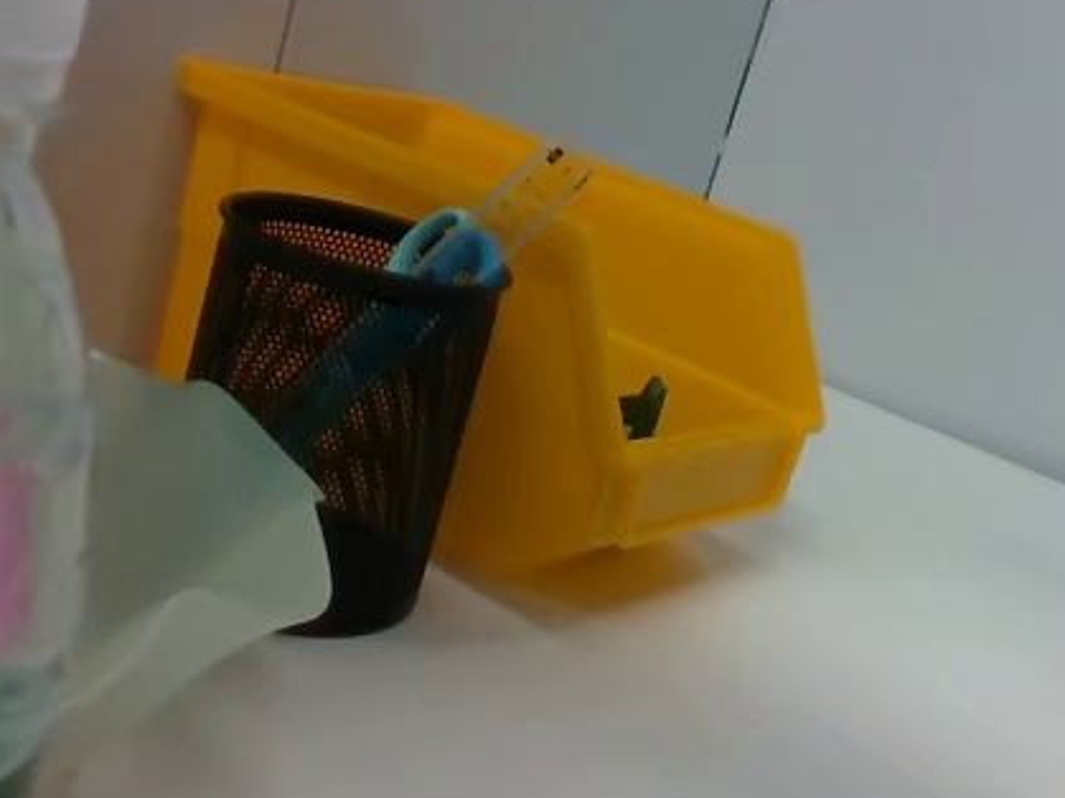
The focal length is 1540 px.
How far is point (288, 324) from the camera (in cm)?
40.7
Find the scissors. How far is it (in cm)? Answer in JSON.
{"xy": [443, 252], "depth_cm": 43.5}
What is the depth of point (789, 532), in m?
0.64
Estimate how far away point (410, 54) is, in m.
0.65
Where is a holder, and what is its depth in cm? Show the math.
Location: (349, 407)
Endpoints: (218, 386), (460, 437)
Size in pixels = sqrt((460 - 218)**2 + (437 - 386)**2) = 247 px
Actual size ~ 6.7 cm
Depth = focal length * actual size / size in pixels = 1540 * 6.7 / 247 = 41.8 cm
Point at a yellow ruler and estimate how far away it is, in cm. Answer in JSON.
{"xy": [535, 189], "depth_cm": 43.7}
